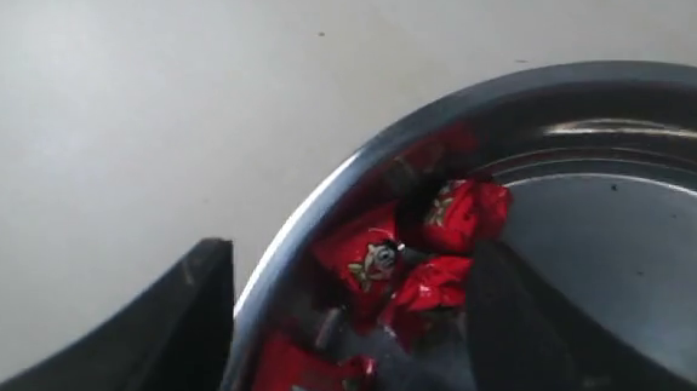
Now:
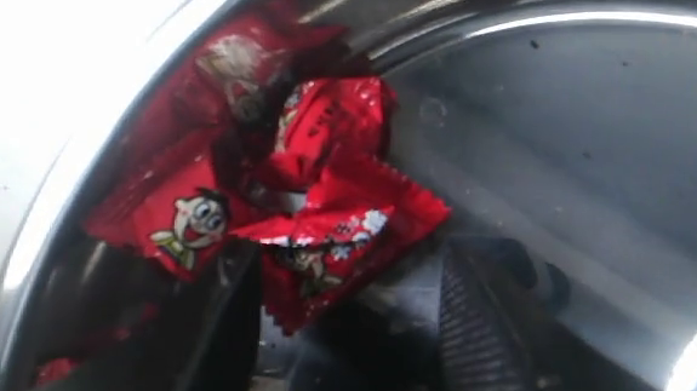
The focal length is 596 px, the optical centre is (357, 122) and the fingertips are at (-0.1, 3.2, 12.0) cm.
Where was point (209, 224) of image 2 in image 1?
[385, 265]
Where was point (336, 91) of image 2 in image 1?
[478, 191]
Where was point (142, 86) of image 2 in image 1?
[365, 170]
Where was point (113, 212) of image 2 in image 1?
[330, 244]
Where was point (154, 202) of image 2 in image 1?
[355, 243]
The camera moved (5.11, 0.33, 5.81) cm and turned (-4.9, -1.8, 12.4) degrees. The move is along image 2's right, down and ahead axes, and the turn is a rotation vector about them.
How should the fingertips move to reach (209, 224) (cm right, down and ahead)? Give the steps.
Same point in image 1: (385, 265)
Lens distortion: small
Corrected for the turn = (385, 265) rotated by (4.9, 1.8, -12.4) degrees = (427, 202)
Parallax in x = 427 − 209 = 218 px
Pixels from centre = 427 − 357 = 70 px
Depth = (focal length × move right − pixels from centre × move ahead) / parallax = (596 × 5.11 − 70 × 5.81) / 218 = (3045.56 − 406.7) / 218 = 2638.86 / 218 = 12.1 cm
Right of the camera = (x − centre x) × depth / focal length = (209 − 357) × 12.1 / 596 = -3.0 cm
Down from the camera = (y − centre y) × depth / focal length = (224 − 122) × 12.1 / 596 = 2.1 cm
From the fingertips = (right, down, depth) − fingertips = (-3.0, 2.1, 12.1) − (-0.1, 3.2, 12.0) = (-2.9, -1.1, 0.1) cm
Between the fingers? maybe
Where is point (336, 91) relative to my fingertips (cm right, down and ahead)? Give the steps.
Same point in image 1: (478, 191)
Lens distortion: small
Corrected for the turn = (478, 191) rotated by (4.9, 1.8, -12.4) degrees = (503, 111)
Parallax in x = 503 − 336 = 167 px
Pixels from centre = 503 − 357 = 146 px
Depth = (focal length × move right − pixels from centre × move ahead) / parallax = (596 × 5.11 − 146 × 5.81) / 167 = (3045.56 − 848.26) / 167 = 2197.3 / 167 = 13.2 cm
Right of the camera = (x − centre x) × depth / focal length = (336 − 357) × 13.2 / 596 = -0.5 cm
Down from the camera = (y − centre y) × depth / focal length = (91 − 122) × 13.2 / 596 = -0.7 cm
From the fingertips = (right, down, depth) − fingertips = (-0.5, -0.7, 13.2) − (-0.1, 3.2, 12.0) = (-0.4, -3.9, 1.2) cm
Between the fingers? no
